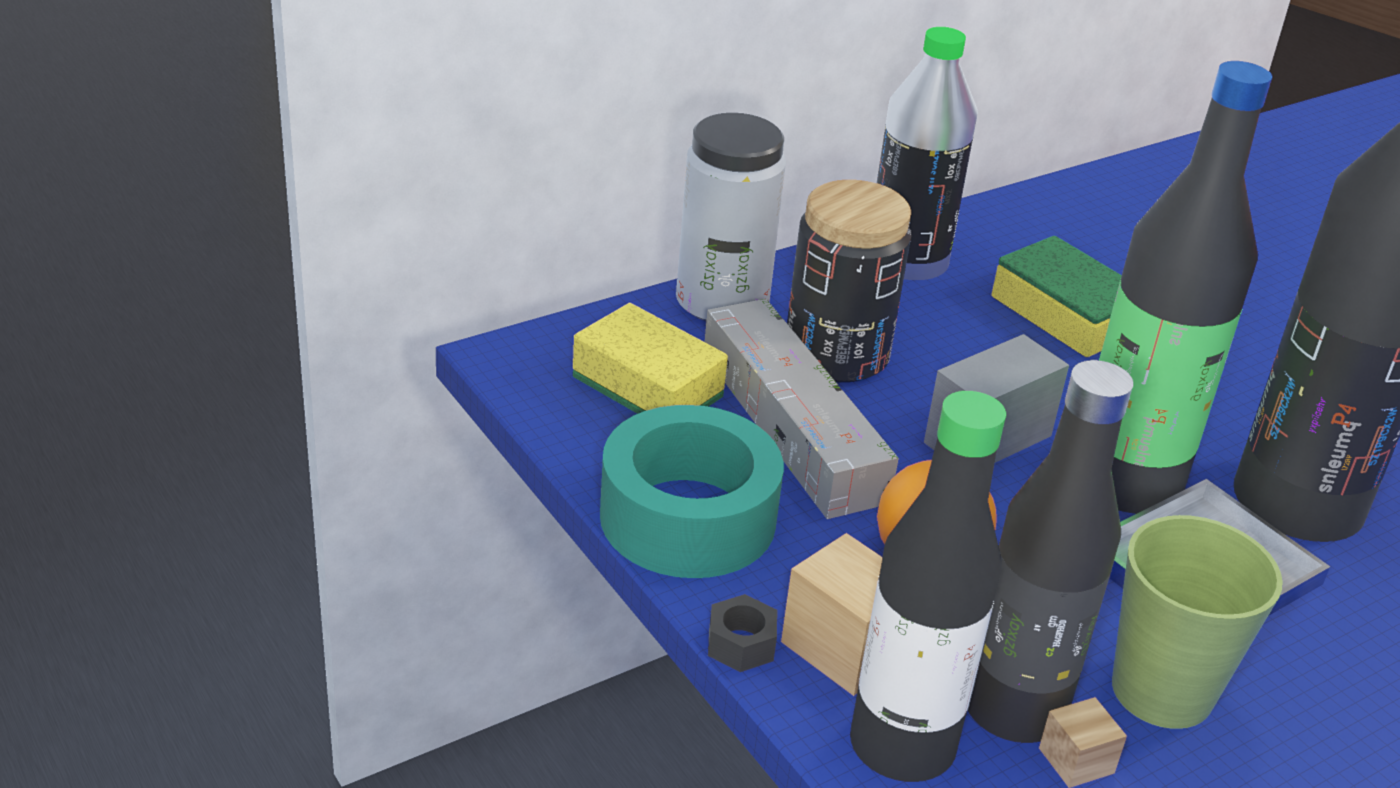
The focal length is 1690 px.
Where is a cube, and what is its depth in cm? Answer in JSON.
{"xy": [1082, 742], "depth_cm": 90.7}
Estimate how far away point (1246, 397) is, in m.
1.233
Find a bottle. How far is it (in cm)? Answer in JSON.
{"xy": [930, 149], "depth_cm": 126.0}
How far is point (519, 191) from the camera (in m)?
1.481
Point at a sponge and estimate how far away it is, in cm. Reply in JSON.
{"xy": [647, 362], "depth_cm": 114.8}
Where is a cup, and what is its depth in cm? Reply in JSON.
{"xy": [1178, 640], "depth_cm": 91.2}
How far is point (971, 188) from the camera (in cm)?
181.9
